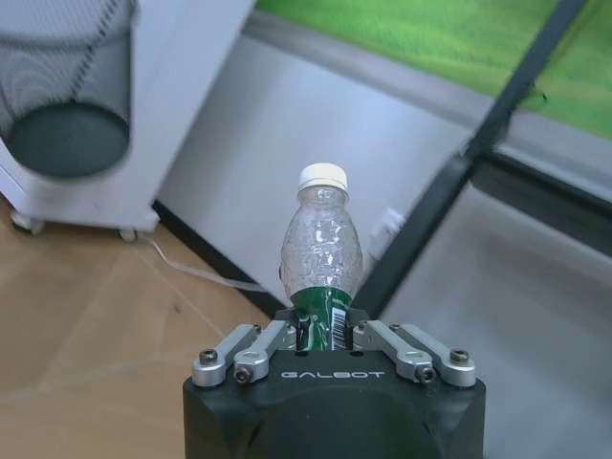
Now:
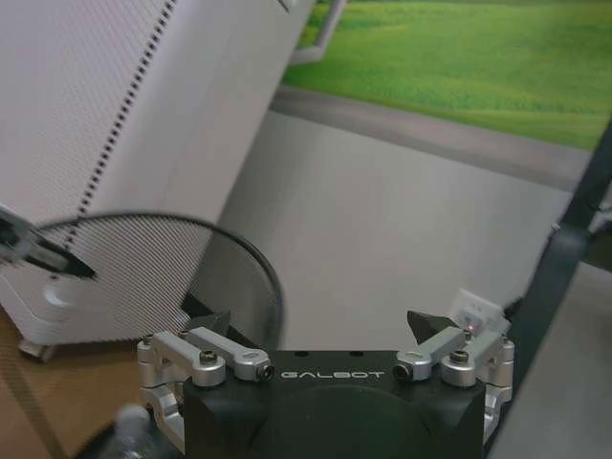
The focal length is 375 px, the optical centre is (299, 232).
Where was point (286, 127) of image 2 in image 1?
[258, 53]
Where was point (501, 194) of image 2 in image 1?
[431, 132]
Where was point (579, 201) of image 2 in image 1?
[478, 138]
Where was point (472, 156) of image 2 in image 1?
[414, 96]
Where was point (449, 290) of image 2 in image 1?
[379, 208]
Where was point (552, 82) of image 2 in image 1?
[487, 38]
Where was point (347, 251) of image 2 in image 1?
[301, 171]
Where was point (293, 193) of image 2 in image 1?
[259, 116]
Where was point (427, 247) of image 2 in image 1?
[366, 172]
